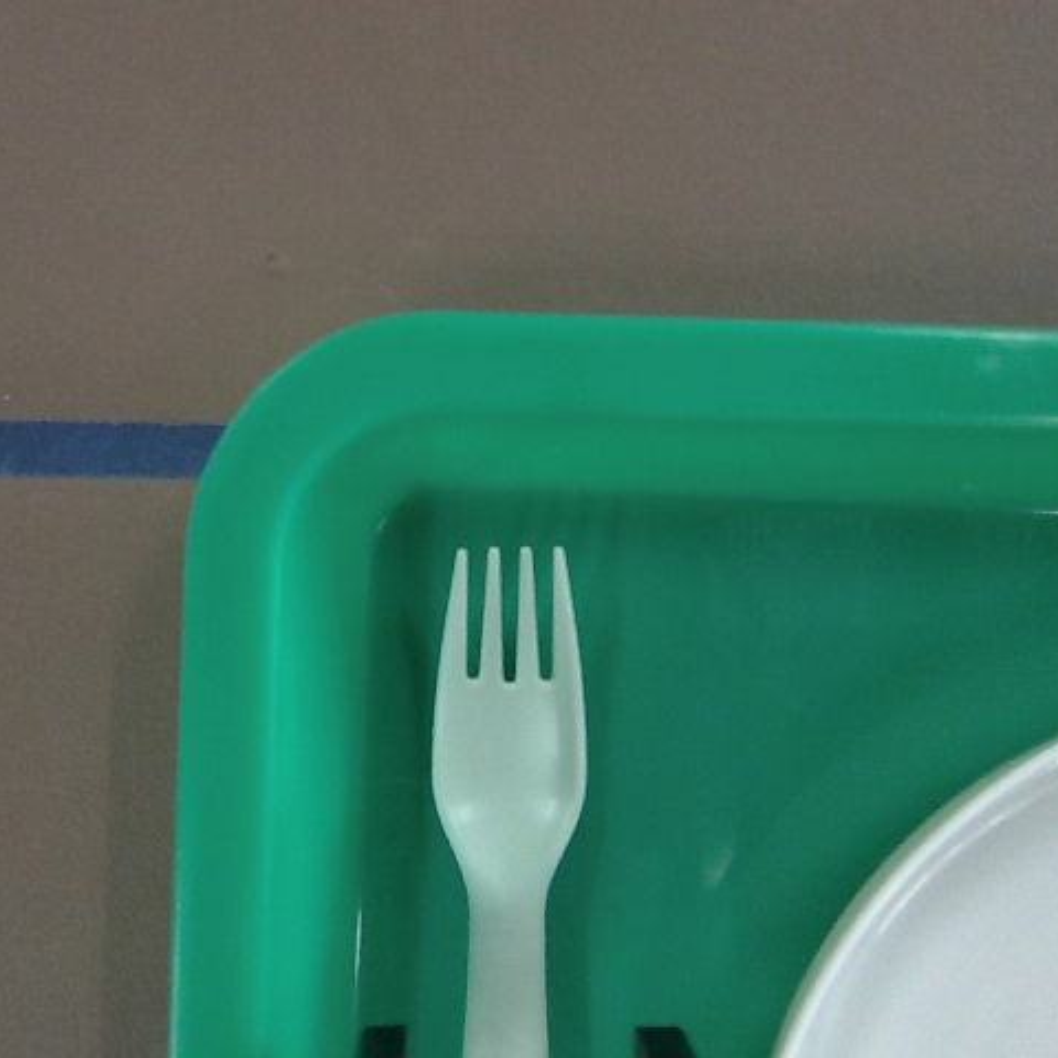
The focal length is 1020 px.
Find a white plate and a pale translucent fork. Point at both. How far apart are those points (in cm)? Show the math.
White plate: at (1001, 937), depth: about 16.8 cm
Pale translucent fork: at (510, 737), depth: about 16.1 cm
Difference in the image plane: about 8.9 cm
Depth difference = 16.8 - 16.1 = 0.7 cm
Total distance = sqrt(difference in the image plane^2 + depth difference^2) = sqrt(8.9^2 + 0.7^2) = 8.9 cm
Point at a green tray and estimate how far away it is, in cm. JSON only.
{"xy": [862, 545], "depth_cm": 17.5}
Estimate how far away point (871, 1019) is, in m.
0.168
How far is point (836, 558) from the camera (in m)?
0.175
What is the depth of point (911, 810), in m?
0.176
